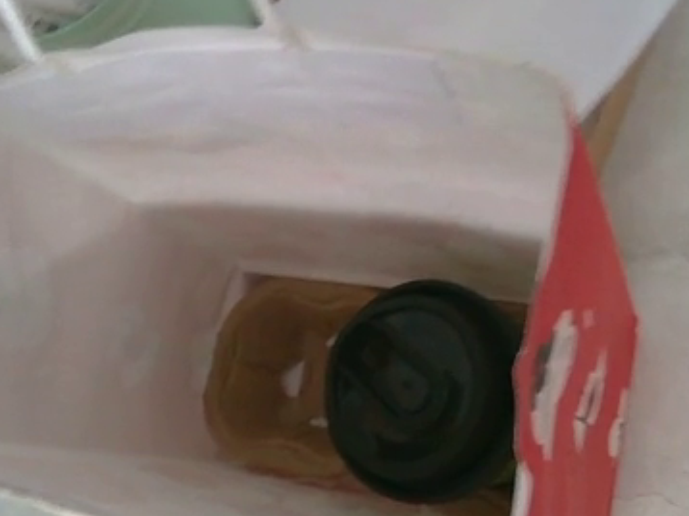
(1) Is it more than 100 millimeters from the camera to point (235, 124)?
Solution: yes
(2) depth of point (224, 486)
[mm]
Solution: Approximately 338 millimeters.
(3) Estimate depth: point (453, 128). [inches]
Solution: Approximately 8.2 inches.
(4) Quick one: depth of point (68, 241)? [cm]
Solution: 30.8 centimeters from the camera.
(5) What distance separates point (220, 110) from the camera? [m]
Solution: The camera is 0.241 meters from point (220, 110).
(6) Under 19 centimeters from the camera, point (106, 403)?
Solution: no
